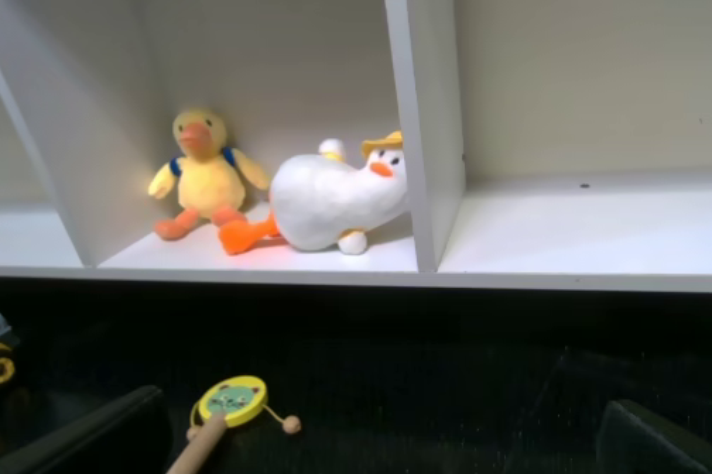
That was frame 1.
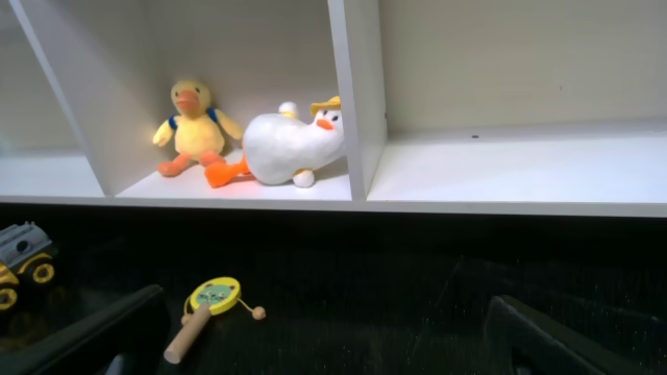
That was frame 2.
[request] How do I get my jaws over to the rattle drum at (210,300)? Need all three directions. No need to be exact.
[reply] 13 cm to the left, 18 cm down, 17 cm forward
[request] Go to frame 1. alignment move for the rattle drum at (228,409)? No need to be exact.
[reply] 12 cm to the left, 18 cm down
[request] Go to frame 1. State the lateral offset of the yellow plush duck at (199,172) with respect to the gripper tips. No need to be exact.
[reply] 20 cm to the left
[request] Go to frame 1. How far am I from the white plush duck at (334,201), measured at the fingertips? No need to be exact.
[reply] approx. 26 cm
